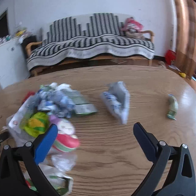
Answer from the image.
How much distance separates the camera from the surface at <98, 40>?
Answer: 88.6 cm
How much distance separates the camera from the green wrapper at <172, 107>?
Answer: 18.4 cm
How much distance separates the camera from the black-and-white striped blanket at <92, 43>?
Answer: 86.1 cm
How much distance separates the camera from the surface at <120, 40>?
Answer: 86.3 cm
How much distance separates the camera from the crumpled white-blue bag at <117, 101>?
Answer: 20.6 cm
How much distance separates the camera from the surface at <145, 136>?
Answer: 7.6 cm
